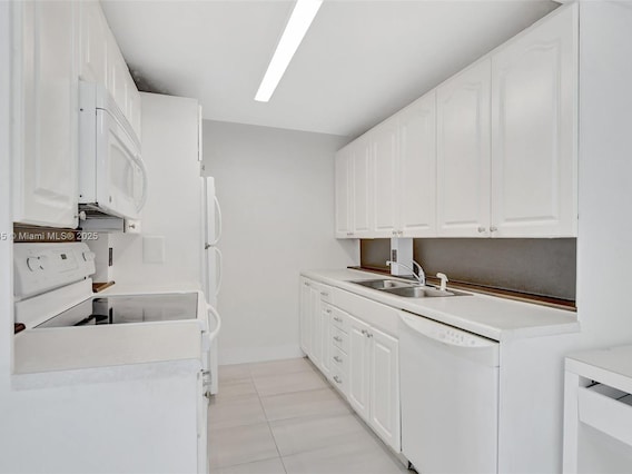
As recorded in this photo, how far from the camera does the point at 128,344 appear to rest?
43.1 inches

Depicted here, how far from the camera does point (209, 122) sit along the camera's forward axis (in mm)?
3482

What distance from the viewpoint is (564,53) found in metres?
1.47

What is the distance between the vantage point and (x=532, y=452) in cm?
137

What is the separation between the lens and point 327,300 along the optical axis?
2.99m

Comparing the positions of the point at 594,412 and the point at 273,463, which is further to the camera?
the point at 273,463

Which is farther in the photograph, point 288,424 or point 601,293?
point 288,424

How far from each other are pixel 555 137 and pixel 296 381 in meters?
2.67

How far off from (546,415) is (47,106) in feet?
6.72

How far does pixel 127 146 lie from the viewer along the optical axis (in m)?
1.52

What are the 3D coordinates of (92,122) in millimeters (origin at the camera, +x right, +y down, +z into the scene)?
(-808, -413, 1249)

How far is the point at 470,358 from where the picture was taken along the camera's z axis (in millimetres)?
1432

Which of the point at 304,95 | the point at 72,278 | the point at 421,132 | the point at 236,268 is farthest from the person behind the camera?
the point at 236,268

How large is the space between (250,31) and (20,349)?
6.01 ft

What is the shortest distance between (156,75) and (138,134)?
1.45 feet

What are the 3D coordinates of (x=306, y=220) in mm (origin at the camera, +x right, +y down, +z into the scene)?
(-108, -180, 3868)

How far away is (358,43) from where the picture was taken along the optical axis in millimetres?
2072

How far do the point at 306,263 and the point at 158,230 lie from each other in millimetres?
1711

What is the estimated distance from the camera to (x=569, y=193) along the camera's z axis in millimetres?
1454

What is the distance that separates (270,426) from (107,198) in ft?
6.17

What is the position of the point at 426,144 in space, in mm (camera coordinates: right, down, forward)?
(741, -623, 2346)

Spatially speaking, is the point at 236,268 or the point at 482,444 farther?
the point at 236,268

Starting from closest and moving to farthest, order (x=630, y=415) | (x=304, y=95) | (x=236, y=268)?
(x=630, y=415)
(x=304, y=95)
(x=236, y=268)
